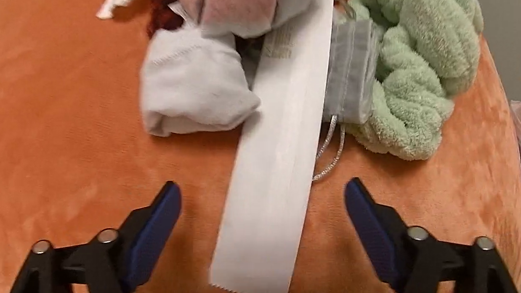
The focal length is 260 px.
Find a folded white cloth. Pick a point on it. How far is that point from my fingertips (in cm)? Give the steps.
Where the fingertips would meet: pixel (261, 179), depth ≈ 13.1 cm
Folded white cloth: pixel (193, 87), depth ≈ 12.3 cm
Forward = object depth - fingertip depth = 12.3 - 13.1 = -0.8 cm
Right of the fingertips ≈ -3.3 cm
Down from the fingertips ≈ -4.7 cm
Total distance = √(forward² + right² + down²) = √((-0.8)² + (-3.3)² + (-4.7)²) = 5.8 cm
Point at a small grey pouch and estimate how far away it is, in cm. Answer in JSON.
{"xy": [353, 74], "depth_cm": 13.5}
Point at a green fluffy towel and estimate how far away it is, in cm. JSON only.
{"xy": [416, 41], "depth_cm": 12.0}
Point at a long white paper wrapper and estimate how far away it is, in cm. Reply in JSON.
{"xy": [282, 142], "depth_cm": 13.0}
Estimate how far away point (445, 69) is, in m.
0.118
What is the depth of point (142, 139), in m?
0.144
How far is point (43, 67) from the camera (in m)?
0.156
